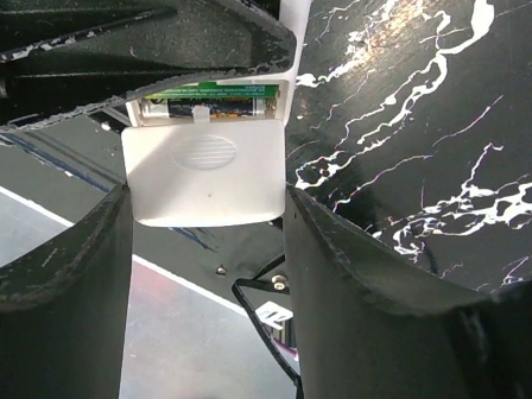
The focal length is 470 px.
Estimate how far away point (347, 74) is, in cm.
29.5
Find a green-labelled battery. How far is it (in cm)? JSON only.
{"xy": [229, 90], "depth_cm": 14.2}
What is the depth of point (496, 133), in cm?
31.0
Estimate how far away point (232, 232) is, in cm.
40.2
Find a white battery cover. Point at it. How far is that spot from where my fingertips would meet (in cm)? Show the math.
Where the fingertips would meet: pixel (212, 197), depth ≈ 14.9 cm
White battery cover: pixel (204, 178), depth ≈ 14.5 cm
Ahead = object depth − fingertip depth = 14.5 − 14.9 = -0.4 cm
Right of the fingertips ≈ -0.2 cm
Down from the fingertips ≈ -0.6 cm
Straight-line distance = √(ahead² + right² + down²) = √((-0.4)² + (-0.2)² + (-0.6)²) = 0.7 cm
